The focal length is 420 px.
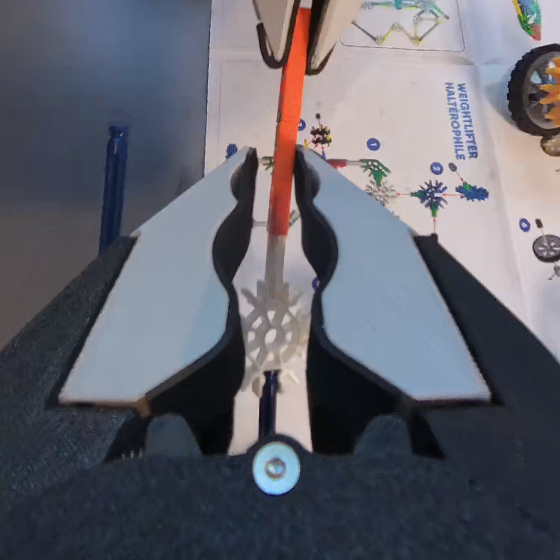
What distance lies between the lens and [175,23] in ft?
0.643

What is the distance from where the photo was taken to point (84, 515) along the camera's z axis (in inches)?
2.13

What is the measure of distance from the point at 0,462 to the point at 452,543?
56 mm

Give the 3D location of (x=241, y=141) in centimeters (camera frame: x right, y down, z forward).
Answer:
(-1.9, -6.9, 19.4)

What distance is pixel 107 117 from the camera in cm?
18.8

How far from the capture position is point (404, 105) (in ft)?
0.668

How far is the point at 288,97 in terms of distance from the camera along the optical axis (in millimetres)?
128

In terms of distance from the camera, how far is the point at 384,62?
0.673ft

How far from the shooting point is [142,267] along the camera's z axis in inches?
3.45

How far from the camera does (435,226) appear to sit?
19.9 cm

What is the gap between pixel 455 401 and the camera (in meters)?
0.068

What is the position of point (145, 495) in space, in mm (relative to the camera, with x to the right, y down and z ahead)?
(-16, 23, 55)

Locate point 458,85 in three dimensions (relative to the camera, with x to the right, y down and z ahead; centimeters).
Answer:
(9.5, -10.6, 20.8)
